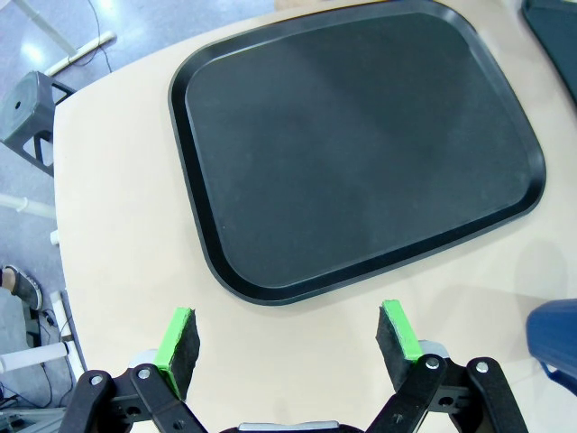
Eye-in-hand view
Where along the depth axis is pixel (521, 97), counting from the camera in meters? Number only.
0.281
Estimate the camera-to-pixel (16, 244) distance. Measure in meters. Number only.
1.231
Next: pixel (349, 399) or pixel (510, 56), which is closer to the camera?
pixel (349, 399)
